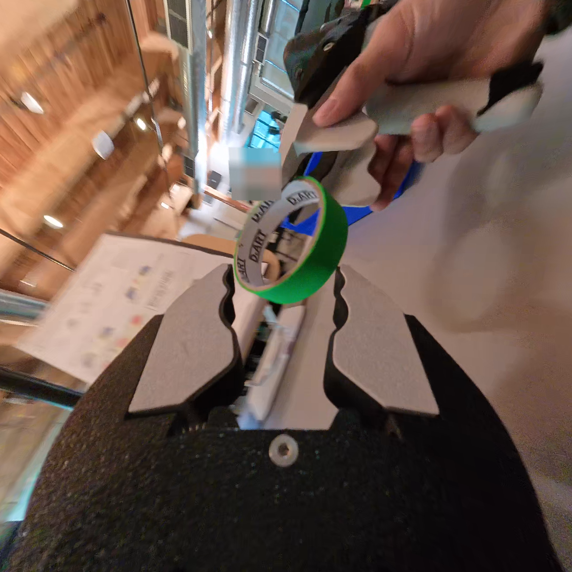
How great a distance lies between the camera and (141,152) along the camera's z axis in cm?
439.9

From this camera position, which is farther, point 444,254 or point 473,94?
point 444,254

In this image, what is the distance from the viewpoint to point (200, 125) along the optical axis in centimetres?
455.9

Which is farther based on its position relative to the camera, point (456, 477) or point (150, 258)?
point (150, 258)

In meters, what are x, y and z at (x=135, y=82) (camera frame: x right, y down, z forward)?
(-2.082, -2.819, 3.332)

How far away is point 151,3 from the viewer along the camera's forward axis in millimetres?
3371

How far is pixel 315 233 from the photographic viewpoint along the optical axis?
123 mm

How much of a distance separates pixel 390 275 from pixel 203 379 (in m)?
0.243

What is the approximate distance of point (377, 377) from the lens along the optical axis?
0.068 metres

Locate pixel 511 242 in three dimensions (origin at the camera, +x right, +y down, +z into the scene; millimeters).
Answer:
(146, -28, 155)

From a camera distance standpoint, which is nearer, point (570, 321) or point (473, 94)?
point (570, 321)

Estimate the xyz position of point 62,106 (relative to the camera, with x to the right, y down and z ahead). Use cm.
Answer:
(-262.4, -211.0, 281.6)

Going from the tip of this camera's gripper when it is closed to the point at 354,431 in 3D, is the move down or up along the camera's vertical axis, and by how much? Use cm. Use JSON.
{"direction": "down", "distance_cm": 4.3}

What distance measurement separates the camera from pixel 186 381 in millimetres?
67

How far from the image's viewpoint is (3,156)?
8.093 ft

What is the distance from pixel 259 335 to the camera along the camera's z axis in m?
0.572

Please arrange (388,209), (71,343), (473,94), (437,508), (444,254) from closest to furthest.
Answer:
(437,508), (473,94), (444,254), (388,209), (71,343)

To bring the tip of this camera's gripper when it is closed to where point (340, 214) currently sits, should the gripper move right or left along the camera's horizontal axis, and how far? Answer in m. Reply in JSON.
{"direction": "right", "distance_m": 0.031}

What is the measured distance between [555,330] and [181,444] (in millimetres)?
168

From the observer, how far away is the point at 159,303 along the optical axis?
444 mm

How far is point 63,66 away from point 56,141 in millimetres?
781

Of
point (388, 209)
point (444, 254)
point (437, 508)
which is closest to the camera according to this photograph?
point (437, 508)

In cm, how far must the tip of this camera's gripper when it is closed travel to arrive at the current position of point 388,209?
25.1

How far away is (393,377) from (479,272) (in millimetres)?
148

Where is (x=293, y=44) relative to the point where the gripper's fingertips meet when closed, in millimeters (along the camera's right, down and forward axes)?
(7, -202, 69)

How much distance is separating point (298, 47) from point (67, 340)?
0.576 meters

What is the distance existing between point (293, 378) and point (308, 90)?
360mm
